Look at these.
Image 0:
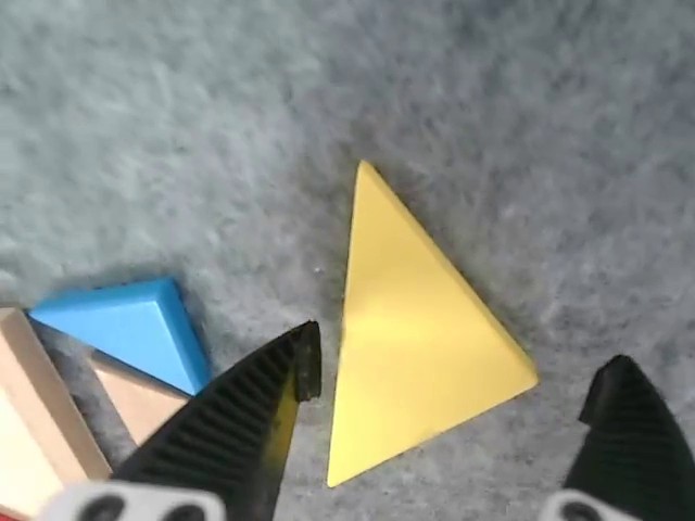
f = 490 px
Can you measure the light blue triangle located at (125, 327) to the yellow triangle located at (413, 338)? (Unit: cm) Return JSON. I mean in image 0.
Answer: {"answer_cm": 7}
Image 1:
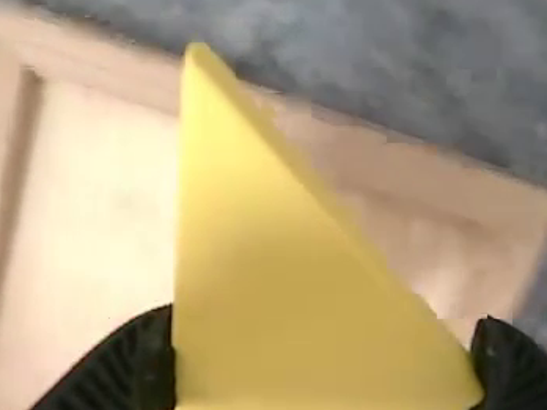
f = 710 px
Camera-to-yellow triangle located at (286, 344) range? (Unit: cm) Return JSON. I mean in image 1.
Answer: {"answer_cm": 11}
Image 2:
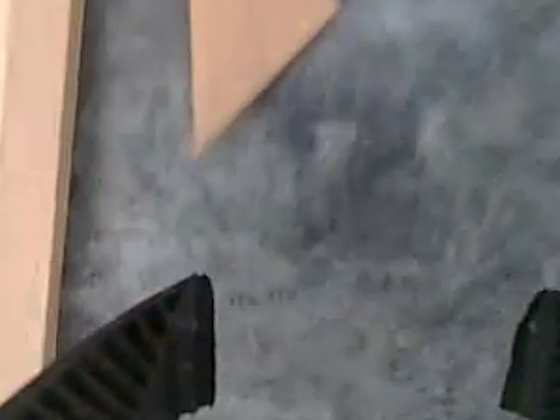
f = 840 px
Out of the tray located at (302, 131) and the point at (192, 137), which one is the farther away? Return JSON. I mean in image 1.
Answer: {"answer": "tray located at (302, 131)"}
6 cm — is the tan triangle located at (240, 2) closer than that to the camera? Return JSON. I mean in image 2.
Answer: {"answer": false}
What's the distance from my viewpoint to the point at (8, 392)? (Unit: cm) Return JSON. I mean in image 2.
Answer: {"answer_cm": 14}
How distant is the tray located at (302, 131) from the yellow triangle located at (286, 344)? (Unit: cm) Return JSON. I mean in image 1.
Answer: {"answer_cm": 5}
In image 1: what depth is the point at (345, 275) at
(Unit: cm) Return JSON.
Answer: {"answer_cm": 10}
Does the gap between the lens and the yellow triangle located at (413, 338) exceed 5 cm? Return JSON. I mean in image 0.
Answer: {"answer": true}
